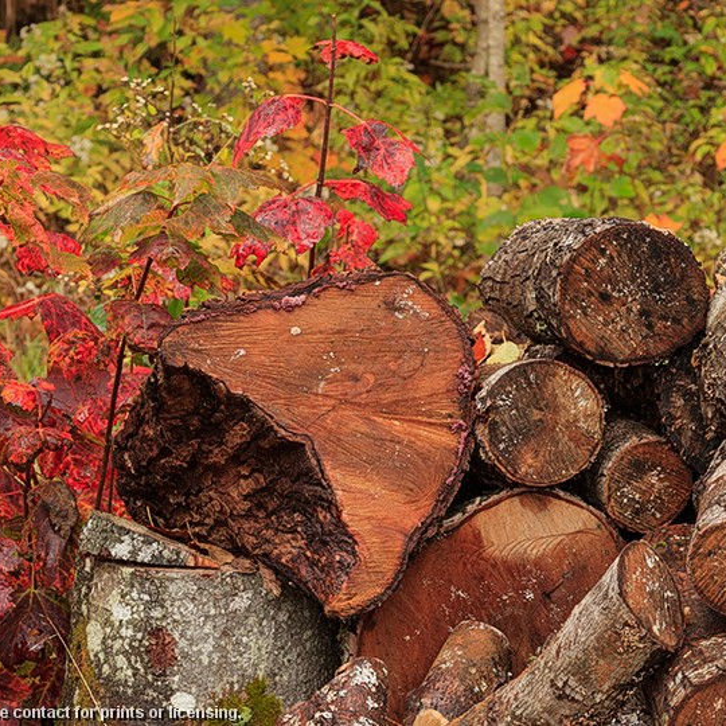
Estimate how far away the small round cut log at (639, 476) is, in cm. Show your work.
Opposite edges: (658, 434), (622, 530)
Physical size ≈ 22.4 cm
Size in the image = sqrt((658 - 622)^2 + (530 - 434)^2) = 103 px
Focal length ≈ 1360 px
Distance from the camera = focal length * physical size / size in the image = 1360 * 22.4 / 103 = 295.8 cm
